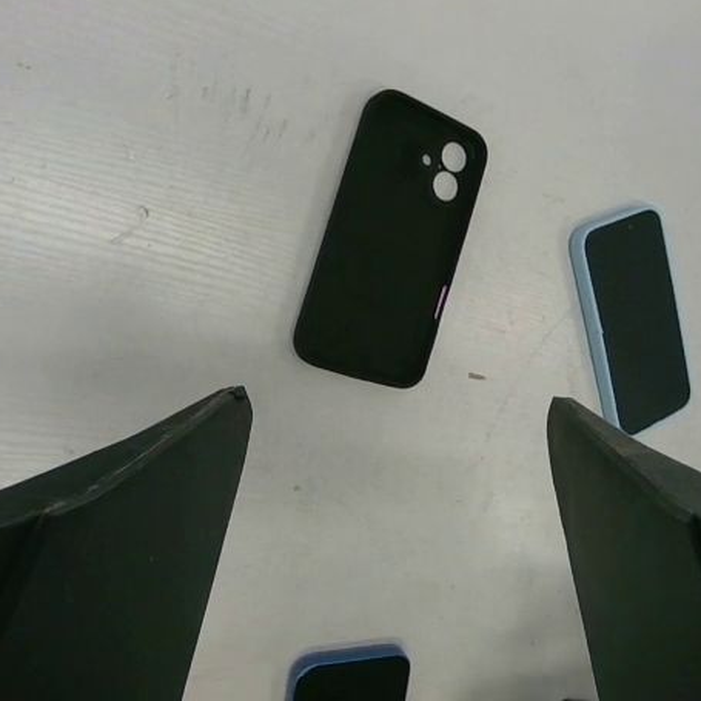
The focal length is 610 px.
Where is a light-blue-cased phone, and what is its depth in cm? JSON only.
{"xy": [633, 321], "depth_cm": 40.5}
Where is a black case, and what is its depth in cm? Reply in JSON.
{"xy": [390, 239], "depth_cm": 32.9}
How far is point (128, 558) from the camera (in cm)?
9.1
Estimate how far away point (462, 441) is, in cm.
36.8
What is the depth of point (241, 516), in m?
0.313
